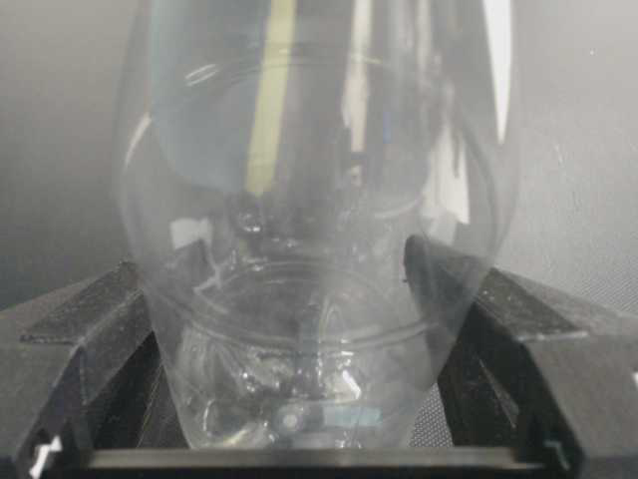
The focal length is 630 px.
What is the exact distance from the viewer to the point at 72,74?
275mm

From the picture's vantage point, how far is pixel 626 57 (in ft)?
1.015

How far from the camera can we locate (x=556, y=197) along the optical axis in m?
0.264

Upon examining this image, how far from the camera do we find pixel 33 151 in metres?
0.253

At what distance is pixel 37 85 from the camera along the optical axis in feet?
0.890

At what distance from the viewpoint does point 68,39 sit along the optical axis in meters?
0.288
